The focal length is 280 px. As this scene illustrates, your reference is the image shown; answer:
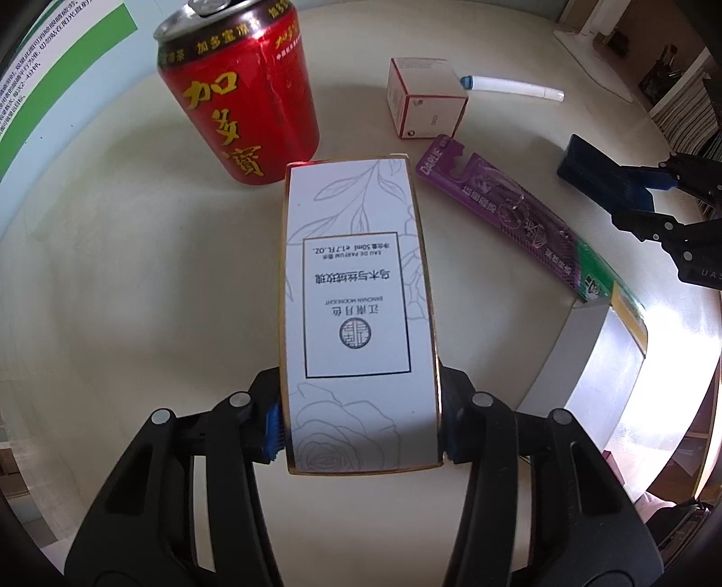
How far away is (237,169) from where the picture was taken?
0.134 metres

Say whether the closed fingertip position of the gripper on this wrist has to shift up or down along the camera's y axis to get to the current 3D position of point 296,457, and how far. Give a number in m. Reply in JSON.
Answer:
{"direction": "down", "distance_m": 0.022}

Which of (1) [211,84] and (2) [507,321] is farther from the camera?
(2) [507,321]

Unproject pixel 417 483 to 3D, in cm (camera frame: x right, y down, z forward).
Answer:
(3.1, 11.4, 12.6)

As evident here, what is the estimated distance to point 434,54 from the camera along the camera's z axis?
19.0 centimetres

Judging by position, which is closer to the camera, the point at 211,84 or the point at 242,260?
the point at 211,84

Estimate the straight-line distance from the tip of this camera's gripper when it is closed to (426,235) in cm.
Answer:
7.5

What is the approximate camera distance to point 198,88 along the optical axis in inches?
2.84

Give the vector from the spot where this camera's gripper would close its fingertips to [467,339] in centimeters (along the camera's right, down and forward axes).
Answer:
(5.8, -0.4, 1.2)

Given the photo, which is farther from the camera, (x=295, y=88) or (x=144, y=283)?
(x=144, y=283)

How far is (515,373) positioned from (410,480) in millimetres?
86

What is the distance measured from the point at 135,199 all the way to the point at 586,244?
344mm

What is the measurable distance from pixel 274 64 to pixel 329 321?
10.0 cm

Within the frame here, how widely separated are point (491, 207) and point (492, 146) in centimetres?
5.9

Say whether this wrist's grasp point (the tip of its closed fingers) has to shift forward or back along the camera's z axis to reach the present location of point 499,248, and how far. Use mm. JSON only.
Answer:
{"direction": "forward", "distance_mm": 23}

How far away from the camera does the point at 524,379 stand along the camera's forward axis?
0.453 feet

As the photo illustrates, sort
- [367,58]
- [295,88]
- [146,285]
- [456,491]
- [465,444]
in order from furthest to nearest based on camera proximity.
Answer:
[367,58]
[146,285]
[456,491]
[295,88]
[465,444]

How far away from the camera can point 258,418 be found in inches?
2.89

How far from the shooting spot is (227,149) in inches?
4.54

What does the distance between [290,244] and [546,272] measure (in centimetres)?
15.4

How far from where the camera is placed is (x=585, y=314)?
0.128m

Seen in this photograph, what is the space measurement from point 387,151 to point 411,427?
15.6cm

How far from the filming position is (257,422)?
0.237 feet

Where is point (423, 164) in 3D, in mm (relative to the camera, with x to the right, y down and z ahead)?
(36, -71, 153)

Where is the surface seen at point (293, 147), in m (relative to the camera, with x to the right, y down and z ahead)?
(-0.037, -0.073, 0.135)

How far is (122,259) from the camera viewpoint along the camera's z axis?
0.149 m

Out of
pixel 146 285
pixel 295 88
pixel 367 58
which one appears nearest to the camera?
pixel 295 88
